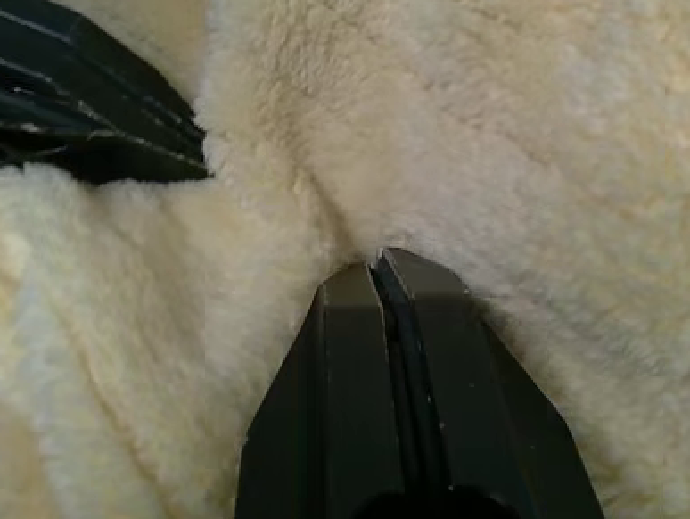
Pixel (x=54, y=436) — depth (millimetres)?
75

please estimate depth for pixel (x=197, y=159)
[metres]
0.098

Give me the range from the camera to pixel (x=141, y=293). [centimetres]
8.7

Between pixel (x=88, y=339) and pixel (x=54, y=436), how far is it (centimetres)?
1.2

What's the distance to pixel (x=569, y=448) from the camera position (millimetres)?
65

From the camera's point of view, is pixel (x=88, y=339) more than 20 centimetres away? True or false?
false

